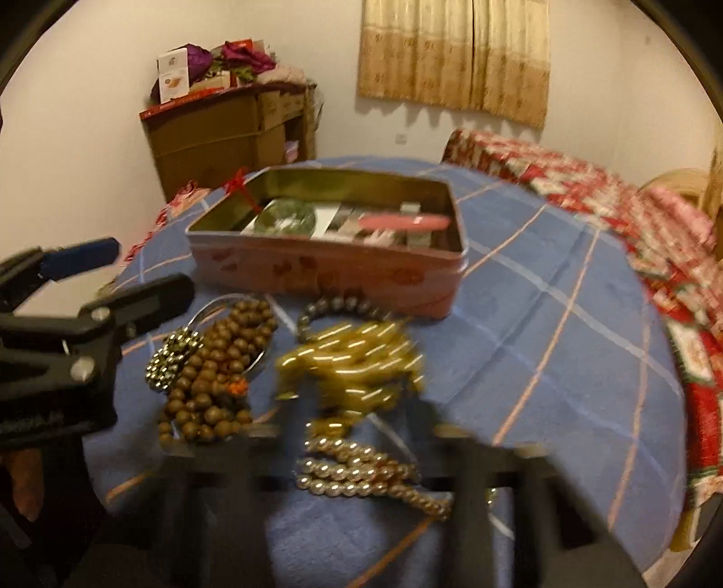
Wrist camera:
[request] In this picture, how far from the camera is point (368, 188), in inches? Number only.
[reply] 10.7
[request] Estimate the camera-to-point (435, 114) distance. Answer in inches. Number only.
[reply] 66.2
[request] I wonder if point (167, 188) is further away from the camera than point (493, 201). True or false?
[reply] true
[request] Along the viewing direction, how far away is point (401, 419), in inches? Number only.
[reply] 5.0
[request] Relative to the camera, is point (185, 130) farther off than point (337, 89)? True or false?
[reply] false
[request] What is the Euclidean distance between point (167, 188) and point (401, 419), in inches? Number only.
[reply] 57.8
